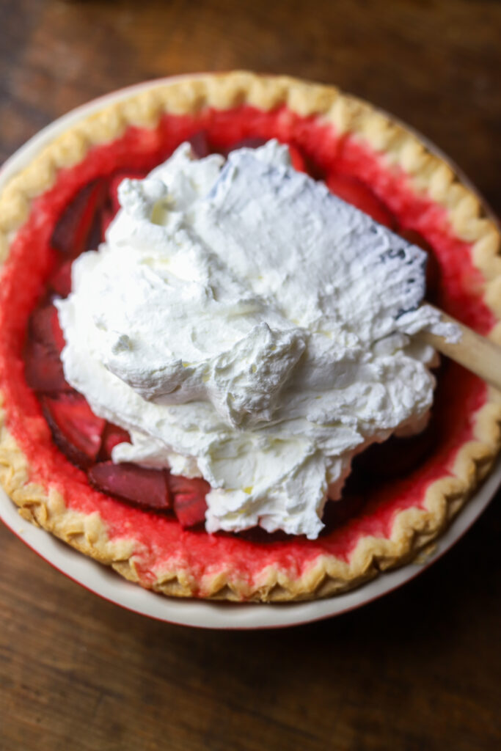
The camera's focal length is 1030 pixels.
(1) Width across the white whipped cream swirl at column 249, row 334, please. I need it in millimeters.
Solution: 157 millimeters
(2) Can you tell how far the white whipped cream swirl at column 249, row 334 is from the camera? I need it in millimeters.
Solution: 415 millimeters
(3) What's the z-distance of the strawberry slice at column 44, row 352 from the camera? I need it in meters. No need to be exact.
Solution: 0.48 meters
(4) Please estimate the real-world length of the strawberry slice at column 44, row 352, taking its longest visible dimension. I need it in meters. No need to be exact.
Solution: 0.04 meters
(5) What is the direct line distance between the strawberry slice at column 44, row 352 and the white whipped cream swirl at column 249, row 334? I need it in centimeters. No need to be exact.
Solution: 11 centimeters
